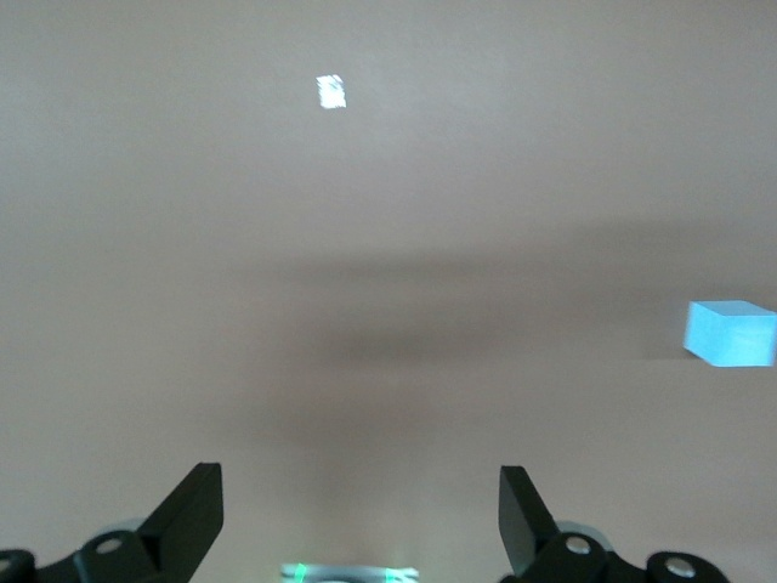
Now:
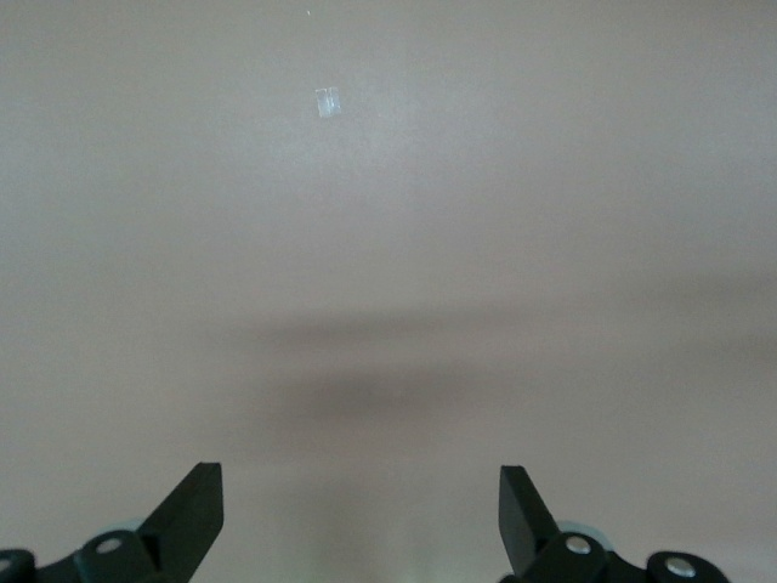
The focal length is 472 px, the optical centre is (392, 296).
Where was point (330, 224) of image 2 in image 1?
[331, 215]
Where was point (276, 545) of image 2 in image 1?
[276, 514]
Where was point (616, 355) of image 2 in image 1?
[615, 356]
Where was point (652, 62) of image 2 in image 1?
[678, 53]
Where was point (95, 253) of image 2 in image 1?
[103, 236]
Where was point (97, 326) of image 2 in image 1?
[108, 305]
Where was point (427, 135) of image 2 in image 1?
[432, 127]
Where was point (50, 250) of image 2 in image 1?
[61, 232]
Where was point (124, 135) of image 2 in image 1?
[128, 121]
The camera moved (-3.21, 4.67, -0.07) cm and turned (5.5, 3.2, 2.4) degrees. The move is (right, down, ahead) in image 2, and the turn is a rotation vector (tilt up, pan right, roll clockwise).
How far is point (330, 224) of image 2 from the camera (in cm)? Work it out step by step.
Match in image 1: (331, 215)
Lens distortion: small
Without the rotation = (331, 215) rotated by (-5.5, -3.2, -2.4) degrees = (302, 264)
Parallax in y = 264 - 224 = 40 px
Pixels from centre = 264 - 296 = -32 px
Depth = (focal length * move down - pixels from centre * move ahead) / parallax = (472 * 4.67 - (-32) * (-0.07)) / 40 = (2204.24 - 2.24) / 40 = 2202 / 40 = 55.0 cm
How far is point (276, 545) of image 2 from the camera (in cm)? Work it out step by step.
Match in image 1: (276, 514)
Lens distortion: small
Without the rotation = (276, 514) rotated by (-5.5, -3.2, -2.4) degrees = (252, 581)
Parallax in y = 581 - 545 = 36 px
Pixels from centre = 581 - 296 = 285 px
Depth = (focal length * move down - pixels from centre * move ahead) / parallax = (472 * 4.67 - 285 * (-0.07)) / 36 = (2204.24 - (-19.95)) / 36 = 2224.19 / 36 = 61.8 cm
